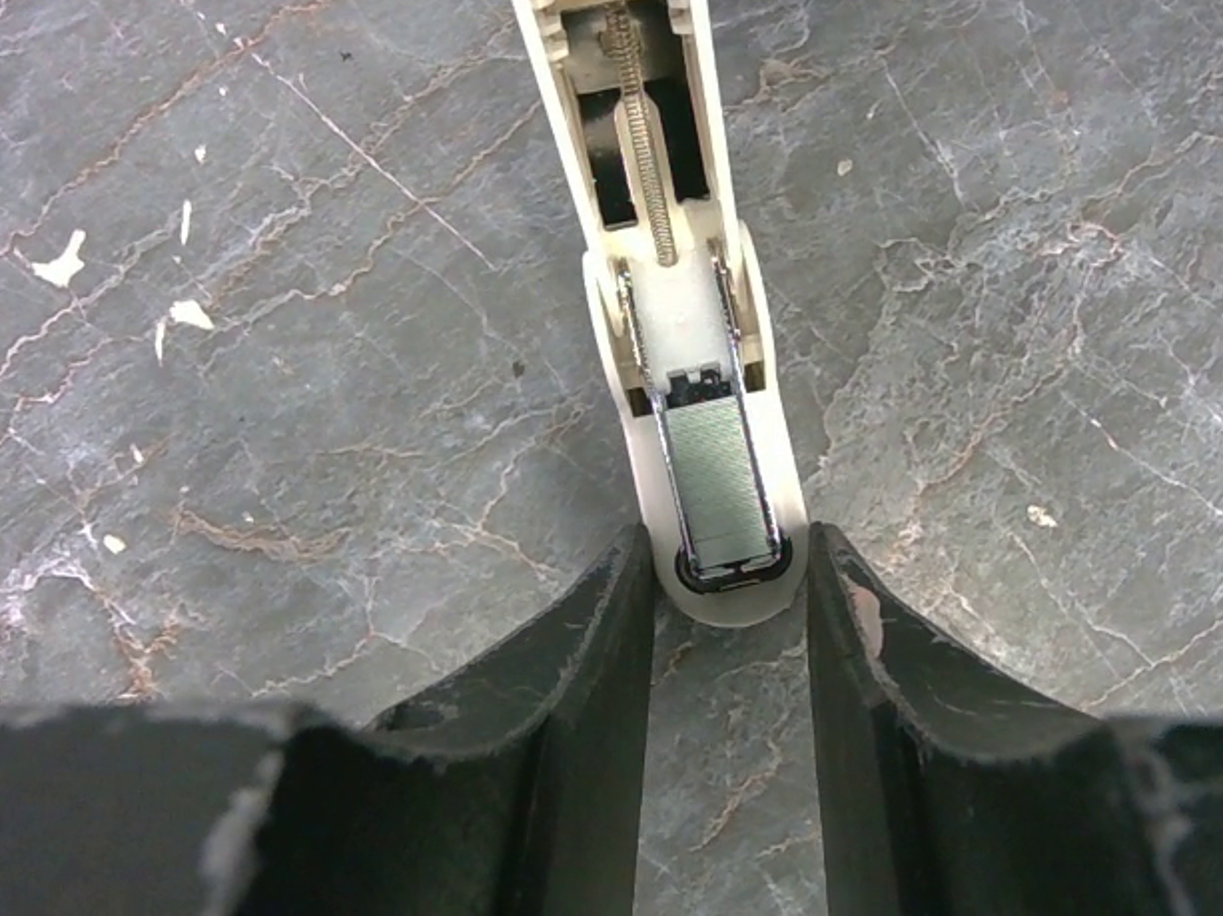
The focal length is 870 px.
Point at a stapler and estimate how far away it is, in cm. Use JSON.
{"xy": [613, 16], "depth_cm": 11.9}
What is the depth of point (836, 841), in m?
0.096
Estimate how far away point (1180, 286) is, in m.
0.162
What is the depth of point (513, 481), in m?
0.153
